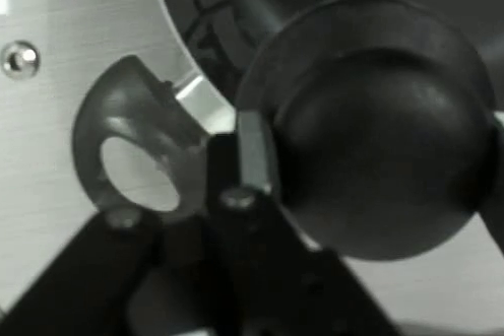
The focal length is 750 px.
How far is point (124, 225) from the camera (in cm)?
11.5
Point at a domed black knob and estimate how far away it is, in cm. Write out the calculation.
Location: (367, 81)
Opposite edges: (324, 5), (435, 246)
Size in pixels = √((435 − 324)² + (246 − 5)²) = 265 px
Actual size ≈ 6.0 cm
Depth = focal length × actual size ÷ size in pixels = 750 × 6.0 ÷ 265 = 17.0 cm
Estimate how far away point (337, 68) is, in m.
0.160
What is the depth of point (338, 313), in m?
0.092
